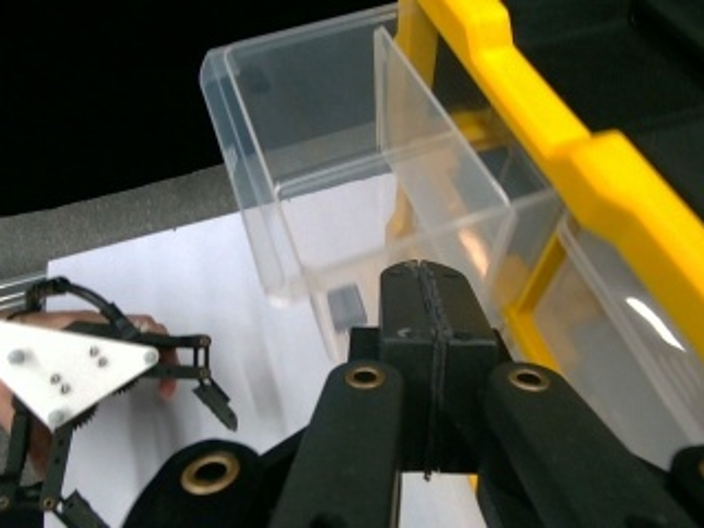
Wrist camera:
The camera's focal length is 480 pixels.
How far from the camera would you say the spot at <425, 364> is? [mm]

82

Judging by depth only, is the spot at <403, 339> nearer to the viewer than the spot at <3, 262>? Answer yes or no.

yes

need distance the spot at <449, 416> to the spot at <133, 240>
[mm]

497

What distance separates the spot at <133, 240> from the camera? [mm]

511

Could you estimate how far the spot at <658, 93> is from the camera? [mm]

149

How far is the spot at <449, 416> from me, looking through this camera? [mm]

83

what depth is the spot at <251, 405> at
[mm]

416

